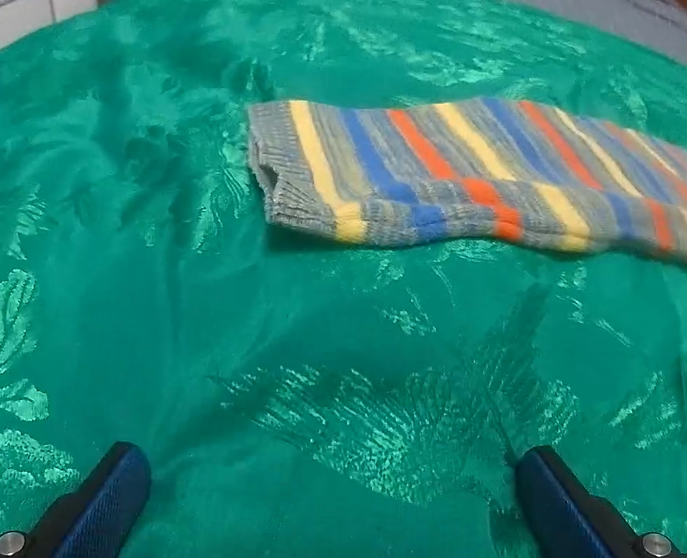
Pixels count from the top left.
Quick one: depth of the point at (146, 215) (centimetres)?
Around 15.3 centimetres.
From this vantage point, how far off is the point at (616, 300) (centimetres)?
Its depth is about 13.8 centimetres.
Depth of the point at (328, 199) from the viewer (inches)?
Roughly 5.8 inches.
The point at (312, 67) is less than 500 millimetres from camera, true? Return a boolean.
True
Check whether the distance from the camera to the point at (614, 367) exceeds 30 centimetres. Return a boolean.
False
